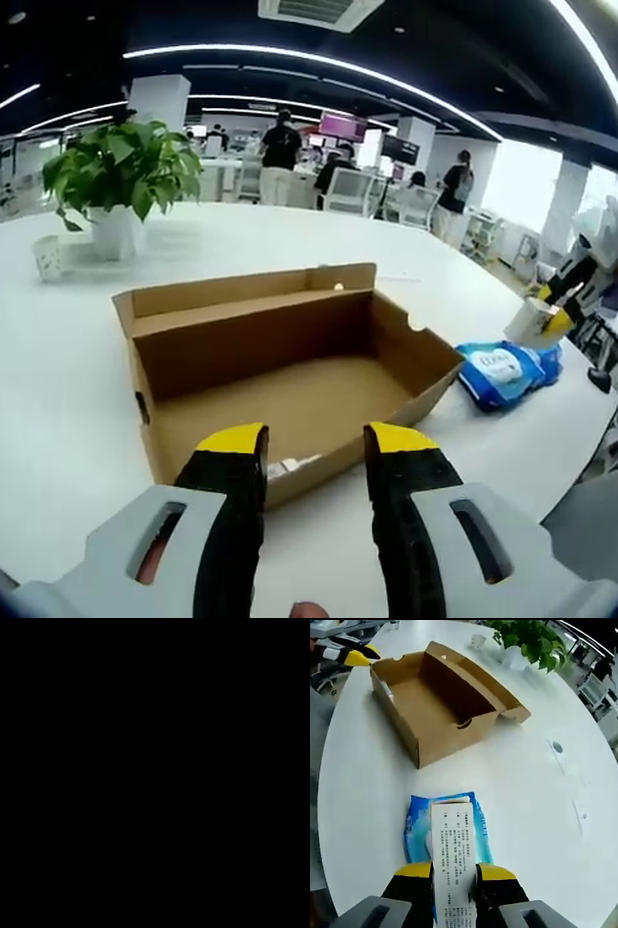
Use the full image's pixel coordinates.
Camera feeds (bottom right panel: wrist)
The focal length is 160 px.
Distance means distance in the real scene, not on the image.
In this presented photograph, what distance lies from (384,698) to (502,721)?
28.2 centimetres

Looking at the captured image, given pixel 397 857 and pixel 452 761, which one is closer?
pixel 397 857

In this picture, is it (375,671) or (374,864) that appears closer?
(374,864)

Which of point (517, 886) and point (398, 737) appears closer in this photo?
point (517, 886)

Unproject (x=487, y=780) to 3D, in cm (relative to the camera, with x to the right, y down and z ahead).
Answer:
(4.6, 1.3, 29.9)

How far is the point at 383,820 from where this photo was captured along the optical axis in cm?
22.1

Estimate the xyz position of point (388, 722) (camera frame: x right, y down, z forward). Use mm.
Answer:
(-160, -115, 302)

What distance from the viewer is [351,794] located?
0.727 feet

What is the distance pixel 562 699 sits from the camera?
60.3 centimetres

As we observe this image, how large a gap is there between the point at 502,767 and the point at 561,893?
1.065 feet

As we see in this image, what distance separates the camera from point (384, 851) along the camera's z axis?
0.200 m

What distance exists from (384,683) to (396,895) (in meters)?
0.430

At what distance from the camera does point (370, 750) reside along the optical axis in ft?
0.872

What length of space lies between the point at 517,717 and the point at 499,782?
156 millimetres

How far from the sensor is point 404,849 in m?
0.211

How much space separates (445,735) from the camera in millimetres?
226

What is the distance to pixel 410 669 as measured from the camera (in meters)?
0.354
